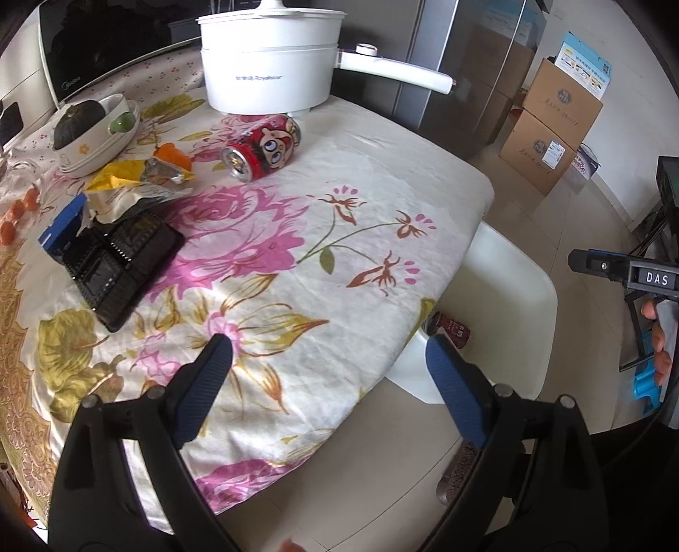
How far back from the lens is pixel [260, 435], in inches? about 5.7 inches
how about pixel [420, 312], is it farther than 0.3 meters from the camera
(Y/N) N
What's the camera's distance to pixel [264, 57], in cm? about 25.2 centimeters
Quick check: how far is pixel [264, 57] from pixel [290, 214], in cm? about 22.7 centimeters
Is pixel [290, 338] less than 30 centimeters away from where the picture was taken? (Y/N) Y
